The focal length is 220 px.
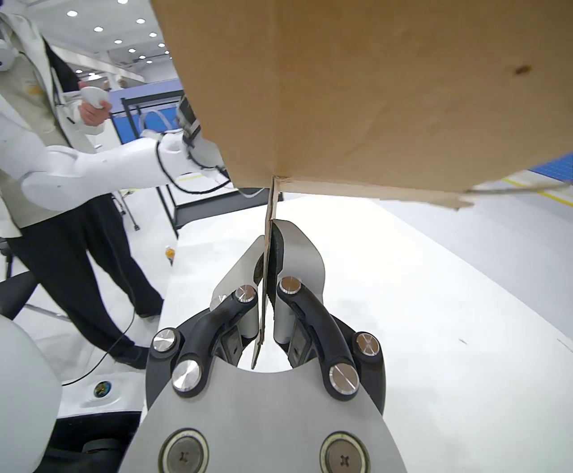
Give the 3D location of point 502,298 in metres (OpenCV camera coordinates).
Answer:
(0.379, 0.106, 0.323)

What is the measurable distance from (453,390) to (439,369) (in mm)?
26

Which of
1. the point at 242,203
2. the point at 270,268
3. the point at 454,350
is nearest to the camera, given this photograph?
the point at 270,268

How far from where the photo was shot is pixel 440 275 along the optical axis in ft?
1.265

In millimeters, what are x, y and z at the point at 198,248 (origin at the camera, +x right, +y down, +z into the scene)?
(-196, 39, 570)

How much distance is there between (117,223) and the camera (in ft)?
2.876

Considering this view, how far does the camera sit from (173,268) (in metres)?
0.518

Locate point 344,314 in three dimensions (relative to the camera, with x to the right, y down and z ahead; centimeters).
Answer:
(11.5, 13.2, 35.0)

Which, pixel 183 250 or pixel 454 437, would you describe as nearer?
pixel 454 437

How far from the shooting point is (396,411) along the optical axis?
23.5cm

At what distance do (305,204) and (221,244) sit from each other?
28.9cm

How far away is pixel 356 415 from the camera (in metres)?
0.052

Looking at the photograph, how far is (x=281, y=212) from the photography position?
26.19 inches

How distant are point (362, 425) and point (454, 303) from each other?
1.317 ft

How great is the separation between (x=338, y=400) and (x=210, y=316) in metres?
0.048

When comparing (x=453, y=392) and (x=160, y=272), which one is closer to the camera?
(x=453, y=392)

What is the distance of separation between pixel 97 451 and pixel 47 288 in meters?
0.507

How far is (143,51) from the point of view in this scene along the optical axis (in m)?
4.508

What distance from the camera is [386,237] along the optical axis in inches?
19.71

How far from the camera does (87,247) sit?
822 mm

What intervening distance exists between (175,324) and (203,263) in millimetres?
162

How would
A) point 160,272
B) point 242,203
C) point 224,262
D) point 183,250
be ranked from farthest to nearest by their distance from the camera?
1. point 160,272
2. point 242,203
3. point 183,250
4. point 224,262

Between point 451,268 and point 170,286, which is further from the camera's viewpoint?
point 170,286
